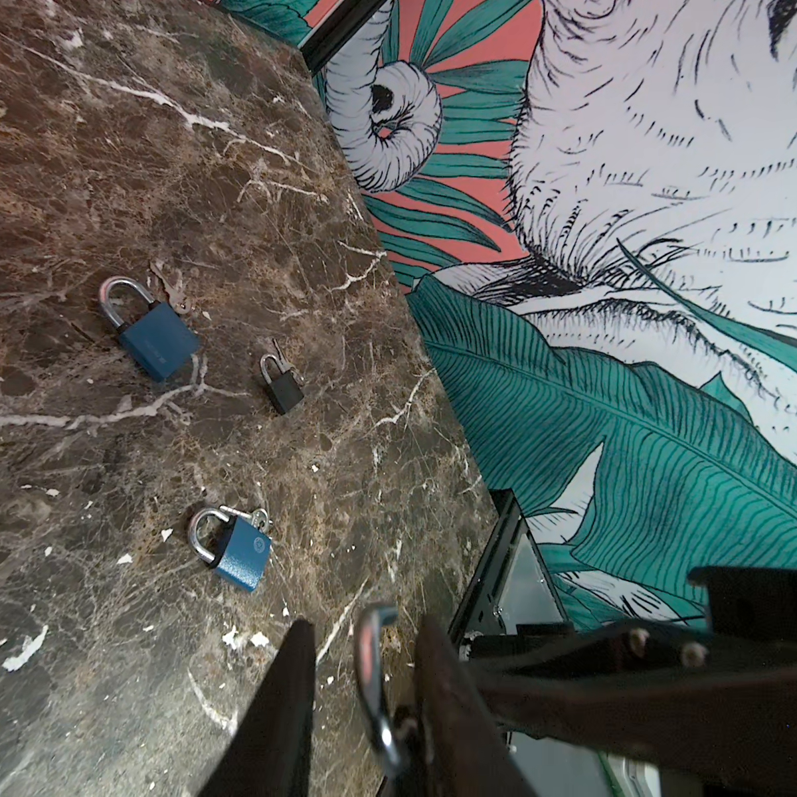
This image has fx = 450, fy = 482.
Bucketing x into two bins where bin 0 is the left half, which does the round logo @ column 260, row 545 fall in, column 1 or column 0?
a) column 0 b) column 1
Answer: a
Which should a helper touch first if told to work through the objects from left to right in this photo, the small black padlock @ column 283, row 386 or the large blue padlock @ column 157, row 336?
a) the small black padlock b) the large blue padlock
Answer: b
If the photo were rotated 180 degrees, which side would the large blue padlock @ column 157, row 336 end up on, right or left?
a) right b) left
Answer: a
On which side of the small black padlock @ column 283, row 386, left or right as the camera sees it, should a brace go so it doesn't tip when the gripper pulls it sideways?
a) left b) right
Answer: b
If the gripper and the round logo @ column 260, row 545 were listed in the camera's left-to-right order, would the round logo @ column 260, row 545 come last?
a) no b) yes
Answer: a
